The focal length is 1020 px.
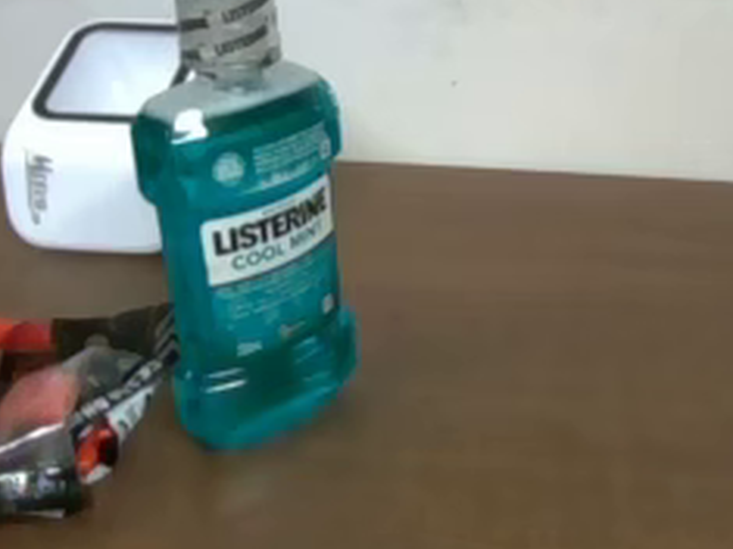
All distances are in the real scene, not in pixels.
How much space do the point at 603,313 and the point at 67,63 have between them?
318mm

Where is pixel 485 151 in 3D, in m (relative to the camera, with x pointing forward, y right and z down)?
(0.629, 0.076, -0.077)

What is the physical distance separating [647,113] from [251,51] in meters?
0.328

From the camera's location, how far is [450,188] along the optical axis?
602 millimetres

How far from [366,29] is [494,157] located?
0.359 ft

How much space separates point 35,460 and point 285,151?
5.27 inches

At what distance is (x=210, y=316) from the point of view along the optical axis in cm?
37.0

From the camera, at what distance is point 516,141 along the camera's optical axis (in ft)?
2.041

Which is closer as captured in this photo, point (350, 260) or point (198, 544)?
point (198, 544)

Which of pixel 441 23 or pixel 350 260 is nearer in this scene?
pixel 350 260

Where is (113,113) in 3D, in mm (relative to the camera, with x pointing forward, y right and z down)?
(537, -125, -81)

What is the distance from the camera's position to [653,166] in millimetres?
610

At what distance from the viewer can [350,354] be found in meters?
0.419

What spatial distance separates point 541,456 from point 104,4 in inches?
16.25

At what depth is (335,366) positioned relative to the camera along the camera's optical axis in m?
0.407

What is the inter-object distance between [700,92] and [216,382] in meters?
0.355

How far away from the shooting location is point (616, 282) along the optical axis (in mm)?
494

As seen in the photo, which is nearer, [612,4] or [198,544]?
[198,544]

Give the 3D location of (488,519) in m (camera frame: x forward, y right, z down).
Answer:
(0.352, 0.044, 0.086)

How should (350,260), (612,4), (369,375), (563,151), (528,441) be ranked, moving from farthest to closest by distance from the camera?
(563,151) → (612,4) → (350,260) → (369,375) → (528,441)

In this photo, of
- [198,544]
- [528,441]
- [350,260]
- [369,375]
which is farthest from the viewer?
[350,260]

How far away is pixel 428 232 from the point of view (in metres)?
0.553

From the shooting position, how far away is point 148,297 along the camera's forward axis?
0.504 metres
